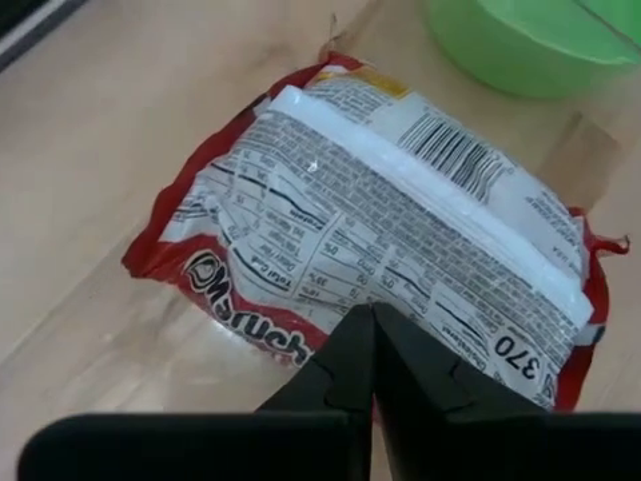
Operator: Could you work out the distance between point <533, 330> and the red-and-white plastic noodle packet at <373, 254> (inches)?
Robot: 1.8
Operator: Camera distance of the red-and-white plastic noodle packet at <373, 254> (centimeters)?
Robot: 10.9
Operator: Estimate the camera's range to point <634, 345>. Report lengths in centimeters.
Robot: 16.4
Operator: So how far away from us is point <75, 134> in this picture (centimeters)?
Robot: 17.0
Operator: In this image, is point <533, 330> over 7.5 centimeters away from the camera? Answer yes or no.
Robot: Yes.
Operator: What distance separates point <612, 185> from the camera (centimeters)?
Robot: 17.9
